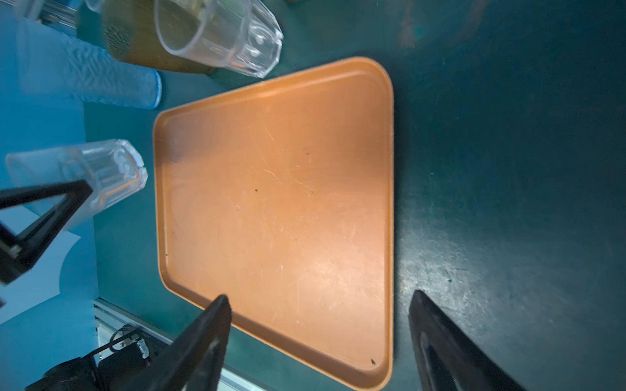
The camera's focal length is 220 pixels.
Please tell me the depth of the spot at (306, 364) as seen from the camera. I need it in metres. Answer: 0.220 m
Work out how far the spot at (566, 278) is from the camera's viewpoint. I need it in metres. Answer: 0.134 m
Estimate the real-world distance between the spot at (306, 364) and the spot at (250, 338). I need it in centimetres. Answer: 9.8 cm
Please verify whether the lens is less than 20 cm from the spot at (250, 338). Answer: no
